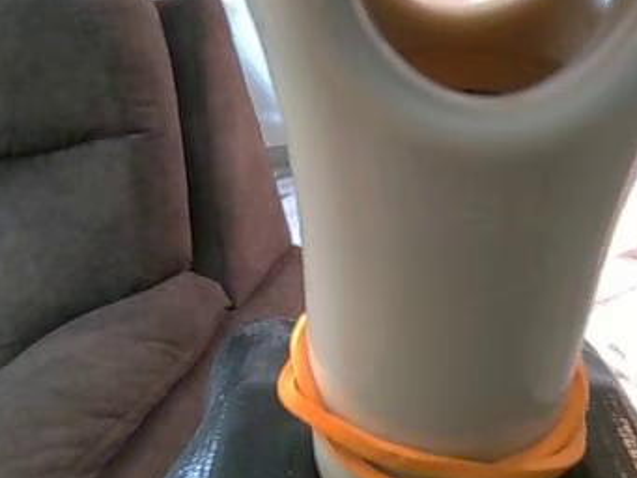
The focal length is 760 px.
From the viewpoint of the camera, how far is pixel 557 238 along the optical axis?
0.066 m

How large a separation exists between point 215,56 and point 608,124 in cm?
90.3

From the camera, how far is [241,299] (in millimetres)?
918

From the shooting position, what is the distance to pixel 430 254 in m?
0.066

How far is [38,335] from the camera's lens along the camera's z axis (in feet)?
2.781

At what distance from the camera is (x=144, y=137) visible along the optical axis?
848mm

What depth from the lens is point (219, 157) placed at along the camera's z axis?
92.2 cm

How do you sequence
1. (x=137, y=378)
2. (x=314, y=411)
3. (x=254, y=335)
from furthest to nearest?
1. (x=137, y=378)
2. (x=254, y=335)
3. (x=314, y=411)

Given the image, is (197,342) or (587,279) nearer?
(587,279)

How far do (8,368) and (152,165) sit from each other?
261 millimetres

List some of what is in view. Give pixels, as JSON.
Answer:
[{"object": "orange rubber band", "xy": [441, 467]}]

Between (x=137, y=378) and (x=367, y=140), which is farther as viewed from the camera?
(x=137, y=378)

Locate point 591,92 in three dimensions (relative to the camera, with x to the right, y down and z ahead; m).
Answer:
(0.022, -0.012, 0.063)

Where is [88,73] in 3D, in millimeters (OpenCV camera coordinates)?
(-242, -173, 830)

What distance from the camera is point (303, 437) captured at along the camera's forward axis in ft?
0.210

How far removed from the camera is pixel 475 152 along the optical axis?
62 millimetres

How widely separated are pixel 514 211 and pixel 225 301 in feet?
2.762

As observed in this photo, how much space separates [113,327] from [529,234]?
0.770 meters
